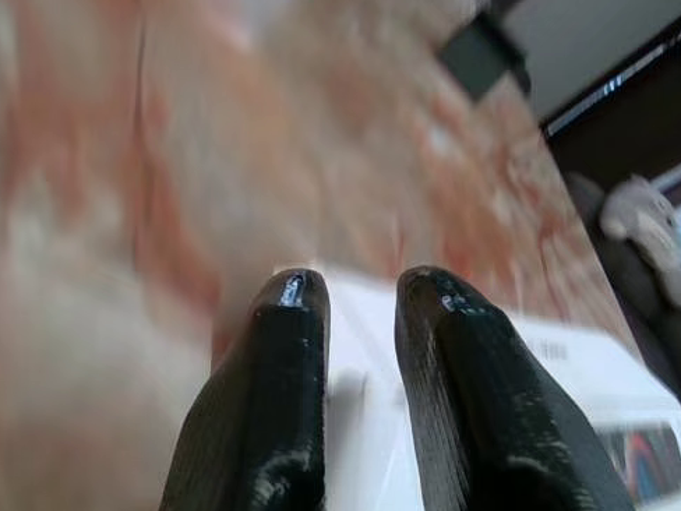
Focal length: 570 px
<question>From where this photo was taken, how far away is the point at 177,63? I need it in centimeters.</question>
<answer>23.9 centimeters or so.</answer>
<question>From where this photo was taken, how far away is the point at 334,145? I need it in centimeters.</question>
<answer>30.2 centimeters or so.</answer>
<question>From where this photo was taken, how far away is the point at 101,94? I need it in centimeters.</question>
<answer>19.6 centimeters or so.</answer>
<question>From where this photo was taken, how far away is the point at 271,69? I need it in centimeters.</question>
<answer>29.7 centimeters or so.</answer>
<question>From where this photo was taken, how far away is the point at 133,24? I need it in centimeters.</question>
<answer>23.1 centimeters or so.</answer>
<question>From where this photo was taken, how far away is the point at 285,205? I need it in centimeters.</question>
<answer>24.1 centimeters or so.</answer>
